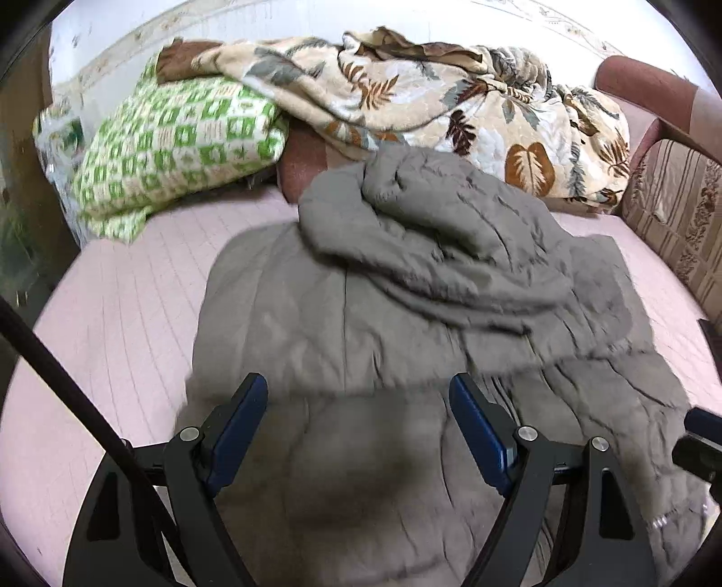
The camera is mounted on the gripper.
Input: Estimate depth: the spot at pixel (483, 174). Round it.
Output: Around 23 centimetres.
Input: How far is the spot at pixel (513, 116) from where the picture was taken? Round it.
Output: It's 39 centimetres away.
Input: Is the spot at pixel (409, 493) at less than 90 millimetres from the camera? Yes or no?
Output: no
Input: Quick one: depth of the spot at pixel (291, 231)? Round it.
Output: Approximately 25 centimetres.
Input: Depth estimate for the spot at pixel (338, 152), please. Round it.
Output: Roughly 42 centimetres from the viewpoint.
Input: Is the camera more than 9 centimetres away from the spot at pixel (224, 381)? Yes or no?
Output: yes
